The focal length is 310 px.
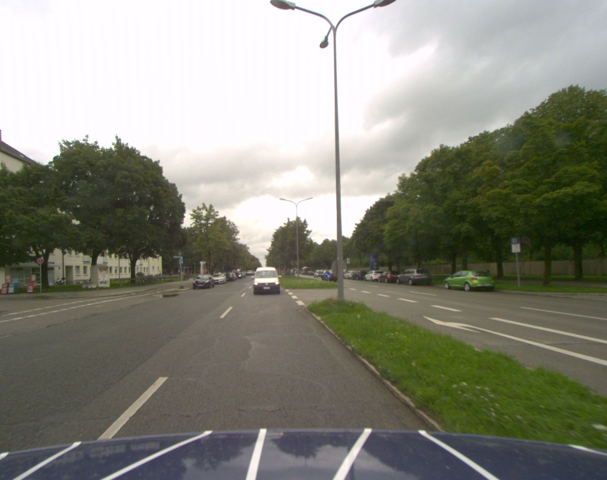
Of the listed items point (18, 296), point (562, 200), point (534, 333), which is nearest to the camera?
point (534, 333)

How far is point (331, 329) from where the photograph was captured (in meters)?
7.54

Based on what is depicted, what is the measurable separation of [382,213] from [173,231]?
27703 millimetres

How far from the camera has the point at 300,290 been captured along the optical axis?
23.9 m

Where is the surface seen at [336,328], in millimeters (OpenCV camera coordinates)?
(746, 2187, 7555)

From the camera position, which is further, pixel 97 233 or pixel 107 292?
pixel 97 233

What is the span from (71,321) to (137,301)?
7641 millimetres

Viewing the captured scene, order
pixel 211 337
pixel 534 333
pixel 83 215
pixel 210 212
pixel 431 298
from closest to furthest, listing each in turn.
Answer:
pixel 211 337 → pixel 534 333 → pixel 431 298 → pixel 83 215 → pixel 210 212

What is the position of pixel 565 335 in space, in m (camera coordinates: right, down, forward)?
(6.04, 2.28, 7.94)

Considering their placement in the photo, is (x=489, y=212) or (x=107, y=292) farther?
(x=107, y=292)

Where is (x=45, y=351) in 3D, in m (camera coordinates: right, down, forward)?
(-5.90, 2.51, 6.11)

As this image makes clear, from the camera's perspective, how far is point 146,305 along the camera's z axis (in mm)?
15753

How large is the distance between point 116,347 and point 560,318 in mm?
12949

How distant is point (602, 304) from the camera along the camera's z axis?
1551 centimetres

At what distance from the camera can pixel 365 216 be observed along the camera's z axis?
48.0 metres

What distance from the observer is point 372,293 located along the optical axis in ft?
66.7

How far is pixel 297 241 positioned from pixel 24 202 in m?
29.9

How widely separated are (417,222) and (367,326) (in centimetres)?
2393

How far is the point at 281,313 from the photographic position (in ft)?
38.0

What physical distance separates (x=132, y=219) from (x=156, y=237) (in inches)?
150

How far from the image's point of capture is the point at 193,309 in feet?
43.6

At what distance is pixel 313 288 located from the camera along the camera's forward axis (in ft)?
78.4

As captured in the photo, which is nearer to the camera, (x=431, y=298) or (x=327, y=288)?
(x=431, y=298)
